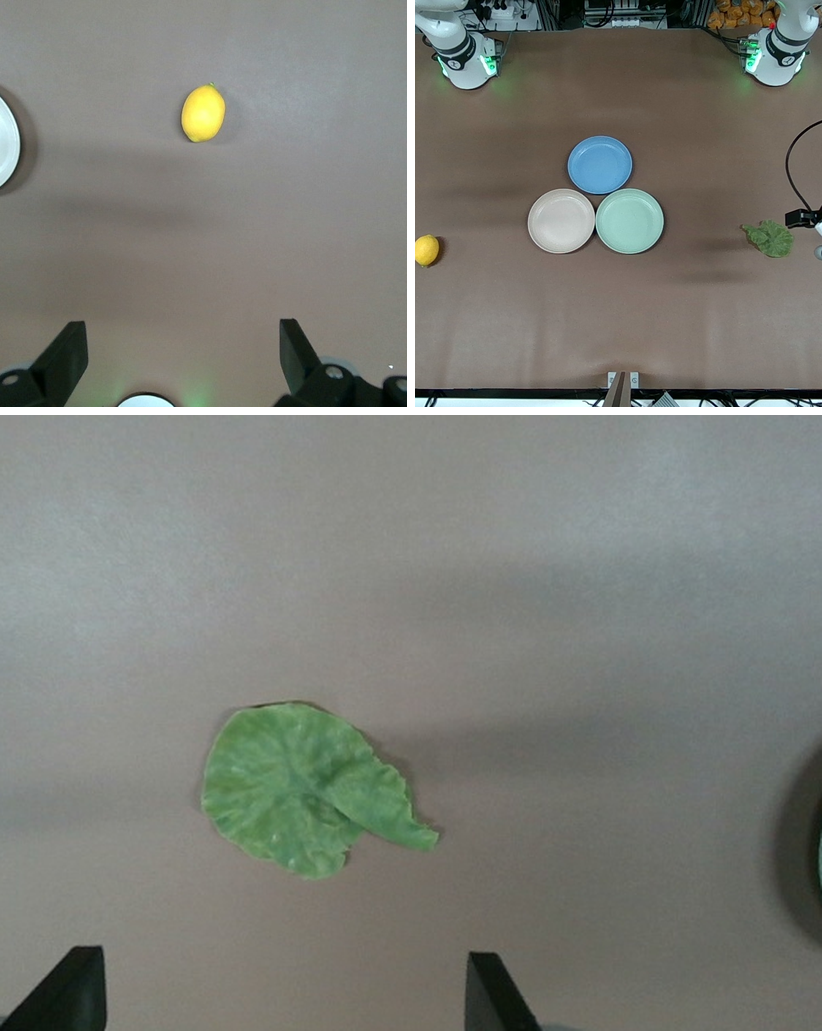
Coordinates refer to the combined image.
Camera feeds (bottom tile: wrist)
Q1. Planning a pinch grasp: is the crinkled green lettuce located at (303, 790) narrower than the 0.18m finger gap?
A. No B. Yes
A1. B

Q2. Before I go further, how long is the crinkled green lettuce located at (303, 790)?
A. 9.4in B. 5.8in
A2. B

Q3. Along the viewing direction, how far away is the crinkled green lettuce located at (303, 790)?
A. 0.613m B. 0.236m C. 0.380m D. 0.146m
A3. C

